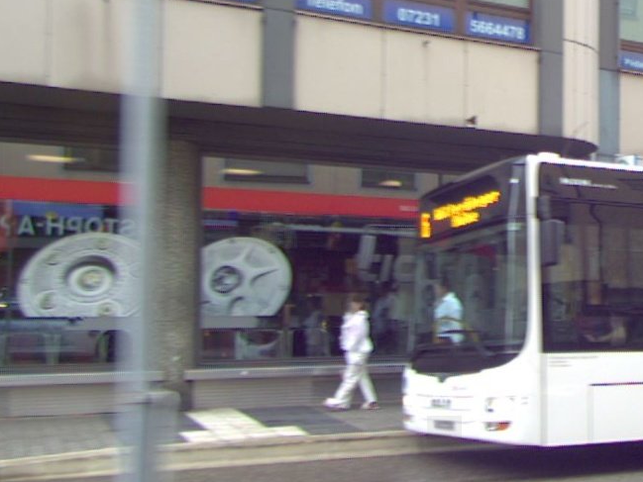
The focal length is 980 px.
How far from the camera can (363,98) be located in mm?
11949

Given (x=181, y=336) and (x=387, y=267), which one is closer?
(x=181, y=336)

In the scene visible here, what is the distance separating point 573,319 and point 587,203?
1.32 metres

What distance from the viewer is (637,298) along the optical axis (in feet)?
29.2

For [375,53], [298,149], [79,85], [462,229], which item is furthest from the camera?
[298,149]

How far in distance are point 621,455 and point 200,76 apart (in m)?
6.07

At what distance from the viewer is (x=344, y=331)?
12383mm

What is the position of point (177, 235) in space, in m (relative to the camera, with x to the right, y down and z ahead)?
(-1.63, -0.06, 12.45)

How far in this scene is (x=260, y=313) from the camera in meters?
12.8

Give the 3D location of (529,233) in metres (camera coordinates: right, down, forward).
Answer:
(1.77, -0.07, 8.26)

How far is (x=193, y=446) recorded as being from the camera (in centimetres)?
1031

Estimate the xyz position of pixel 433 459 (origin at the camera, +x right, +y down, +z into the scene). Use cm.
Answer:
(118, 224, 1034)

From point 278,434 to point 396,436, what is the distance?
127cm

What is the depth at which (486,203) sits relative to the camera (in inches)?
348

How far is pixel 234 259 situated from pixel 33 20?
3.55m

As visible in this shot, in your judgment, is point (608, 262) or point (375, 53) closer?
point (608, 262)

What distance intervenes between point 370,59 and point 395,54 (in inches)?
12.5

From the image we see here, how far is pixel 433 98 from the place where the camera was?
12.2 m

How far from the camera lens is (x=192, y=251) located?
41.8 feet

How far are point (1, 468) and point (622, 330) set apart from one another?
5.75 m

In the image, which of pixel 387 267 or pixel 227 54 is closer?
pixel 227 54

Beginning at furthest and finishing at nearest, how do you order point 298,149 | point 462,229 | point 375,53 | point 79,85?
1. point 298,149
2. point 375,53
3. point 79,85
4. point 462,229

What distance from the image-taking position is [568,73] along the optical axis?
12785 millimetres
